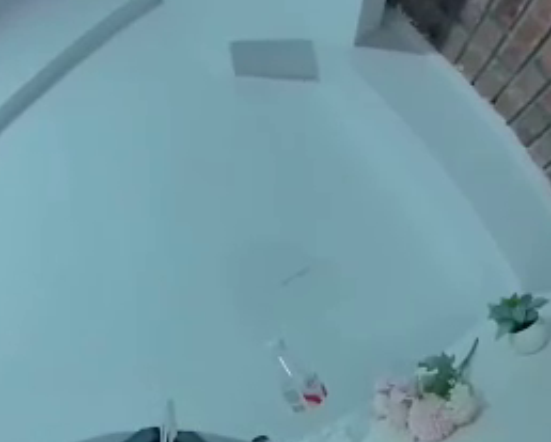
- does the point at (x=402, y=398) sit closer to the lens than the point at (x=308, y=159) does
(yes/no)
- yes
- Say whether the point at (x=133, y=353) is located less than 100 centimeters from the camera that shot this. (yes/no)
- yes
- Can you tell me whether the point at (x=308, y=86) or the point at (x=453, y=225) is closer to the camera?
- The point at (x=453, y=225) is closest.
- Is the separation between the point at (x=171, y=323) and the camera under 100 centimeters? (yes/no)
- yes
- How far is the point at (x=193, y=109) away from the point at (x=308, y=86)?
- I'd say 33.0 centimeters.
- The point at (x=193, y=109) is how far from the camera?
- That's 92.3 centimeters.
- What's the length of the vector from the point at (x=171, y=323) to the point at (x=402, y=398)?
- approx 55.4 centimeters
- Now find how far the point at (x=308, y=159) is from the point at (x=453, y=225).
- About 37.9 centimeters.
